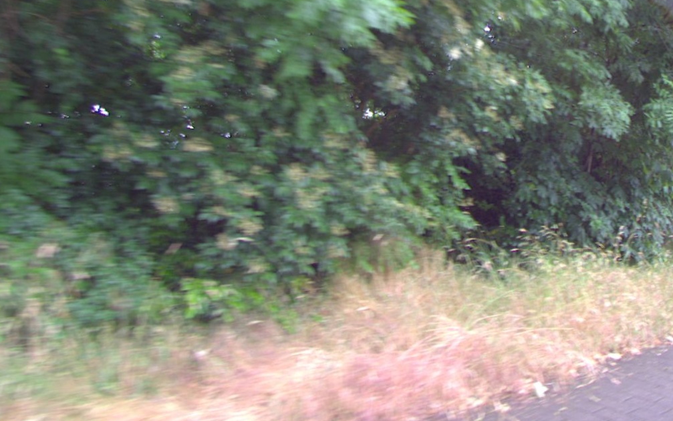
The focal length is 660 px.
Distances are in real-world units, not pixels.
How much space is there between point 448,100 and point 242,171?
215 centimetres

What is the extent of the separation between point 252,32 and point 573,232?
5.04 m

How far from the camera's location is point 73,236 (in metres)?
4.22

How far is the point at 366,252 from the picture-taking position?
575 cm

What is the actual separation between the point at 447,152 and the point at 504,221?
233cm

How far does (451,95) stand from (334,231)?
1.65 m

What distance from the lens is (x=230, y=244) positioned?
457 centimetres

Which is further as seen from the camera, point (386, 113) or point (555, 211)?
point (555, 211)

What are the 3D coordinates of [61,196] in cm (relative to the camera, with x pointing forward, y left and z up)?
(456, 179, 10)

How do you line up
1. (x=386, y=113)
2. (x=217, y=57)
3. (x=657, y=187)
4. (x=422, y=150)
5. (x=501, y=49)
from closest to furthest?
(x=217, y=57) → (x=422, y=150) → (x=386, y=113) → (x=501, y=49) → (x=657, y=187)

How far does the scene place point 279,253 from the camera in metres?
4.50

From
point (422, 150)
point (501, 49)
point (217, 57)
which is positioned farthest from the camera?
point (501, 49)

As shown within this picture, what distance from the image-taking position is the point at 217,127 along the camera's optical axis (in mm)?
4386

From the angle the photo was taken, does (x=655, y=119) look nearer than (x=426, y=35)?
No

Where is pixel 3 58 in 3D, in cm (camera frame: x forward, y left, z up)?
(405, 193, 86)

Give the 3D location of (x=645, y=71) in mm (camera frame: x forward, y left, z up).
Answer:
(7815, -3834, 1660)

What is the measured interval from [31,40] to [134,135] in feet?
2.45

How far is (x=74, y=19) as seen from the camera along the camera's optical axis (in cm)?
434

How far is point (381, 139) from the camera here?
287 inches

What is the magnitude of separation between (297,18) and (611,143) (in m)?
6.05

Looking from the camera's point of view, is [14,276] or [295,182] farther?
[295,182]

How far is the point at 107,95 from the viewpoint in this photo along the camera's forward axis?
14.3 ft

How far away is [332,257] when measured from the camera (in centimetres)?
495
